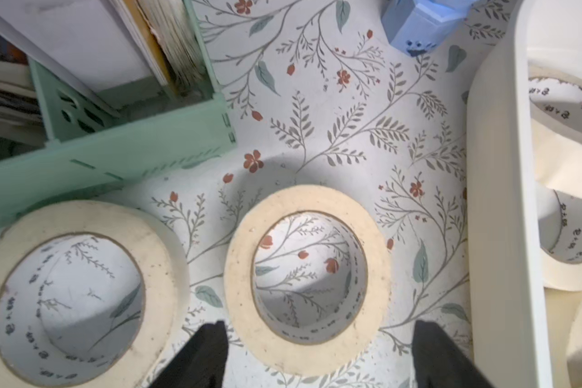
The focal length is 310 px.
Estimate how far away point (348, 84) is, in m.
0.274
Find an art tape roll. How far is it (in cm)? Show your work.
Pixel: (308, 340)
Opposite edges: (225, 267), (389, 292)
Span in the image = sqrt((389 - 225)^2 + (292 - 267)^2) = 166 px
Physical span: about 11.1 cm
Depth = focal length * physical span / span in the image = 310 * 11.1 / 166 = 20.7 cm
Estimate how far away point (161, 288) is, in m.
0.188
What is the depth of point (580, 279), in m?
0.235
